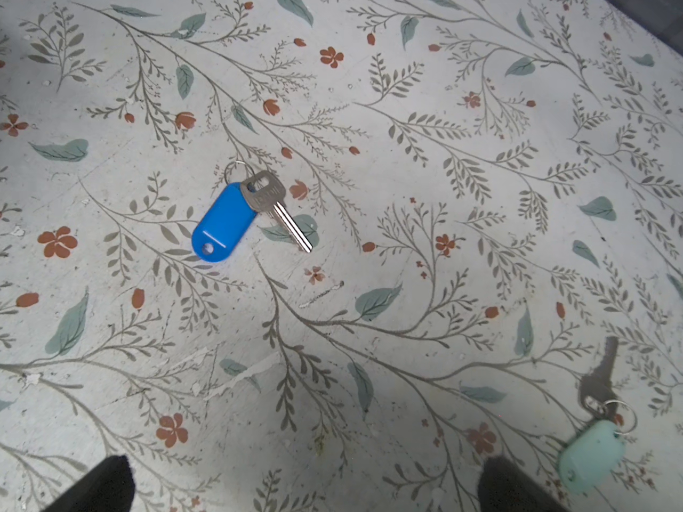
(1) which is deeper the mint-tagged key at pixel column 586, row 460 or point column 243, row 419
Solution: The mint-tagged key at pixel column 586, row 460
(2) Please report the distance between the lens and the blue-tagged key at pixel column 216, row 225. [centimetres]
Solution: 19.0 cm
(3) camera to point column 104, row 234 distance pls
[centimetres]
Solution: 17.6 cm
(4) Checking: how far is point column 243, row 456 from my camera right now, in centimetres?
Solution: 16.5 cm
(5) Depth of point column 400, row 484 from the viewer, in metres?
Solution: 0.182 m
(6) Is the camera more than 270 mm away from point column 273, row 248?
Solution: No
